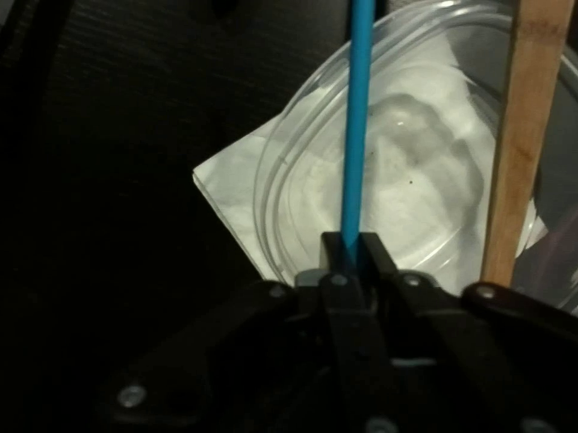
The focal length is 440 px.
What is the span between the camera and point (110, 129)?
0.258 metres

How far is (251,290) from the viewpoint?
0.399ft

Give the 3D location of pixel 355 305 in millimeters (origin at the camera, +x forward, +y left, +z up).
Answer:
(116, -17, -23)

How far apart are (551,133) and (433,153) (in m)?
0.067

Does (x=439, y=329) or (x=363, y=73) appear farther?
(x=363, y=73)

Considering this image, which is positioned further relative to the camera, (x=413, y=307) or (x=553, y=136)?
(x=553, y=136)

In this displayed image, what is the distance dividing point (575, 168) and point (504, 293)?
146 millimetres

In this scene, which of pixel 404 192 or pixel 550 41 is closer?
pixel 550 41

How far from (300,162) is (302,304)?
16.0 centimetres

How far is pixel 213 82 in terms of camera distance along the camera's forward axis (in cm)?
25.9

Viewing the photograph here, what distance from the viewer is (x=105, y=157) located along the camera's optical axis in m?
0.261

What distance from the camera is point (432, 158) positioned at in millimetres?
281

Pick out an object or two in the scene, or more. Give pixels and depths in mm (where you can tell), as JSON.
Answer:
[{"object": "blue pen", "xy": [357, 119], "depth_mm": 148}, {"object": "wooden spoon", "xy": [522, 144], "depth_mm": 183}, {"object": "clear bowl", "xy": [271, 174]}]

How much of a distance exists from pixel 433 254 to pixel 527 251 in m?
0.061

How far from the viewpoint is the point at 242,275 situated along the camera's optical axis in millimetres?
287

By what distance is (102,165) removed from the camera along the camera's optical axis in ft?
0.857

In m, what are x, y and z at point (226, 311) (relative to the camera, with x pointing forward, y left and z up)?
(0.111, 0.016, -0.024)

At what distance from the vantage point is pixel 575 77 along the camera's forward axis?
7.56 inches
